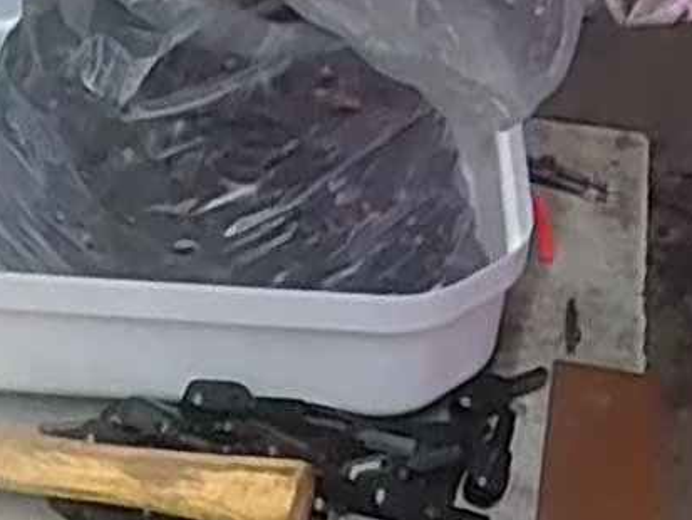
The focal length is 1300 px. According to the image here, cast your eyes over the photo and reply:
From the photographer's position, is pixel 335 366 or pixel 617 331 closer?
pixel 335 366

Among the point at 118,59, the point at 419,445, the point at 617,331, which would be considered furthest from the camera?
the point at 617,331

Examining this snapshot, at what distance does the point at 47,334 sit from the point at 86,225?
0.04m

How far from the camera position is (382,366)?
455 millimetres

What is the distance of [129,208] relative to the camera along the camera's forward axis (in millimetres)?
427

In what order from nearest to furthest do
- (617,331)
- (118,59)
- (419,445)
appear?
(118,59), (419,445), (617,331)

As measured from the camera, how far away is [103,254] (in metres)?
0.44

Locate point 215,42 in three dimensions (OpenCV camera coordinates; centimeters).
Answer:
(-4.3, -7.2, 42.7)

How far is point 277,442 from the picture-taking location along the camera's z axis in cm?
42.6

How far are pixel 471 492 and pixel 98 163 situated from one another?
17.0 cm

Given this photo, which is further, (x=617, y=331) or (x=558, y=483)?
(x=617, y=331)

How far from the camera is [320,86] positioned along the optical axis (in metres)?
0.44

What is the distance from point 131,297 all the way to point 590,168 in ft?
0.93

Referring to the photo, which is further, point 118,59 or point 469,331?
point 469,331

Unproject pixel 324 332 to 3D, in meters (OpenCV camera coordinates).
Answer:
(-0.007, 0.025, 0.440)

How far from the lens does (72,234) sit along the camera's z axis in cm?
44.3

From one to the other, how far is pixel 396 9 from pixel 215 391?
0.14 metres

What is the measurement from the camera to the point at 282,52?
0.44m

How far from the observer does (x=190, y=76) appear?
0.43m

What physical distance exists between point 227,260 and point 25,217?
7.7 centimetres

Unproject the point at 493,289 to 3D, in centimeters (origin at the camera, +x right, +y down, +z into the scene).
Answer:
(5.1, 1.0, 45.2)

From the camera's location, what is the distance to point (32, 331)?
0.45 m

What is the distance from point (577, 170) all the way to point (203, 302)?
0.872ft
